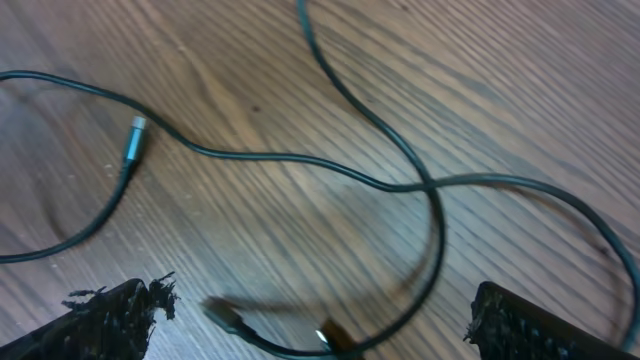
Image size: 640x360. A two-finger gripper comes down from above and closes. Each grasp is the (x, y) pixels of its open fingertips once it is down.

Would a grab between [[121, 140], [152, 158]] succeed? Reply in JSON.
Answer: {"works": true}

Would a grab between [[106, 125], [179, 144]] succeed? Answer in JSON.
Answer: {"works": true}

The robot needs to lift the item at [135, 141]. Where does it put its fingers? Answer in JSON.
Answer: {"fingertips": [[114, 137], [162, 153]]}

